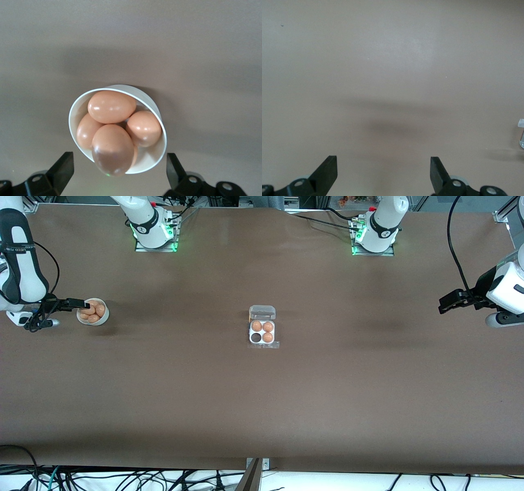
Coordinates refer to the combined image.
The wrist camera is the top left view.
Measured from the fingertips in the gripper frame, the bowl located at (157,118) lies 38 mm to the right, 39 mm up and 5 mm forward.
